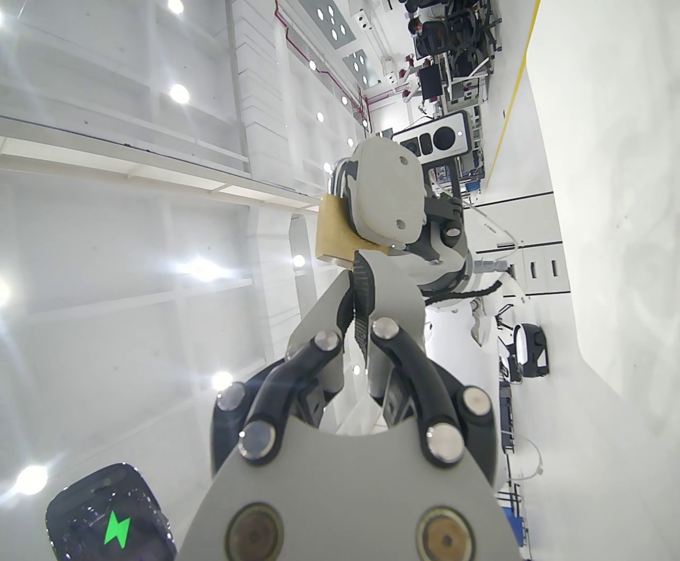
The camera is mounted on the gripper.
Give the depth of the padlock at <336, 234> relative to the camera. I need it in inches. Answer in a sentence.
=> The padlock at <336, 234> appears at a camera distance of 6.0 inches.
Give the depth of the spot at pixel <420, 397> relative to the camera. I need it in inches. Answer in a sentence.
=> The spot at pixel <420, 397> appears at a camera distance of 2.9 inches.
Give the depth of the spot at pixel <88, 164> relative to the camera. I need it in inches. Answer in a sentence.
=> The spot at pixel <88, 164> appears at a camera distance of 81.4 inches.
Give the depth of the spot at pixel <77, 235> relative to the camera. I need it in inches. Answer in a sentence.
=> The spot at pixel <77, 235> appears at a camera distance of 85.6 inches.
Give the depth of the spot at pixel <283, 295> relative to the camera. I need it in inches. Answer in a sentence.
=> The spot at pixel <283, 295> appears at a camera distance of 160.9 inches.
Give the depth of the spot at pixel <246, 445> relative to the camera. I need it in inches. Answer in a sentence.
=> The spot at pixel <246, 445> appears at a camera distance of 2.4 inches.
